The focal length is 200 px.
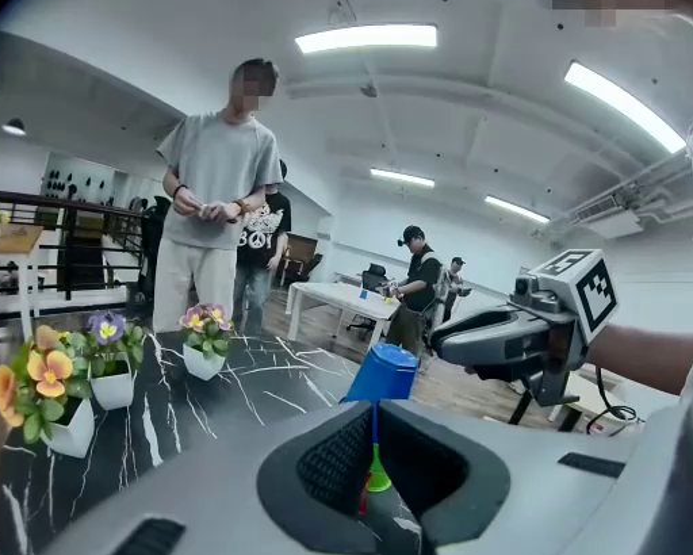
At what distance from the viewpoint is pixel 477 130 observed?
216.7 centimetres

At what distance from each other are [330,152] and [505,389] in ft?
17.930

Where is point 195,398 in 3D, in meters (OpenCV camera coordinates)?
(-0.281, 0.209, 0.295)

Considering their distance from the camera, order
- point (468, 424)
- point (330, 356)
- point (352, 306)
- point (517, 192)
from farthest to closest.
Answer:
1. point (517, 192)
2. point (352, 306)
3. point (330, 356)
4. point (468, 424)

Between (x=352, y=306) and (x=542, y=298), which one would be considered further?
(x=352, y=306)

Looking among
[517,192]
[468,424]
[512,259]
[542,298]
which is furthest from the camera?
[512,259]

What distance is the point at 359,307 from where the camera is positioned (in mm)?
1510

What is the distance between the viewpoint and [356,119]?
299.6 cm

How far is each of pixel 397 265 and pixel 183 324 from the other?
14.699 feet

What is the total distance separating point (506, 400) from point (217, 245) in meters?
3.313

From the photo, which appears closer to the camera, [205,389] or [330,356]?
[205,389]

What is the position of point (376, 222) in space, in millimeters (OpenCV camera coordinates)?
(703, -1309, 4781)

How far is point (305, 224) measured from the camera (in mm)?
5260

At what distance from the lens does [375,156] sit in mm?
3890

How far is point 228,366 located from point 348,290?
1.655 meters

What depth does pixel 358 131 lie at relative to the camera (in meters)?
3.312

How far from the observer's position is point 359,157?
4.109 m

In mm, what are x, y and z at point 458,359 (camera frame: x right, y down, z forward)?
(92, 67, 146)

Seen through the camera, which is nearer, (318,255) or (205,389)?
(205,389)

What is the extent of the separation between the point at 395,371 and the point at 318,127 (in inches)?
173.38

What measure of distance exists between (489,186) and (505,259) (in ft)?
5.560

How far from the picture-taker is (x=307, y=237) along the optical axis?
5.204m

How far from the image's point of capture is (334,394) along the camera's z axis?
1.428ft
